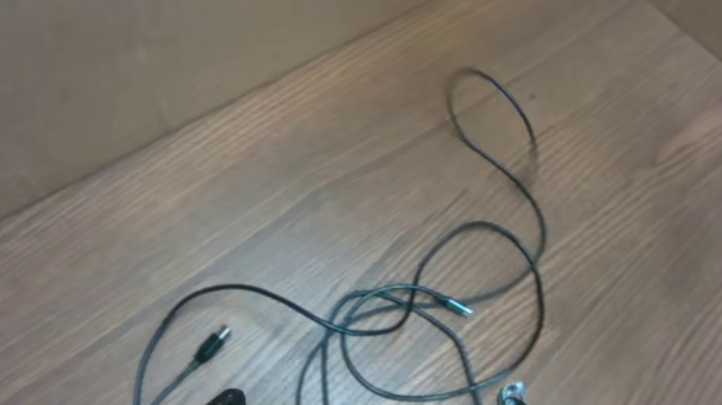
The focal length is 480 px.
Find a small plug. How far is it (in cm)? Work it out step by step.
Location: (211, 345)
Edge pixels: (195, 361), (228, 328)
Size in the image = √((228 − 195)² + (361 − 328)²) = 47 px
True size ≈ 4.2 cm
Distance from the camera = focal length × true size ÷ size in the image = 480 × 4.2 ÷ 47 = 42.9 cm
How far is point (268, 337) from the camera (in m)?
0.467
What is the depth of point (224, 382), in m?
0.444
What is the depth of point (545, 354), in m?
0.501
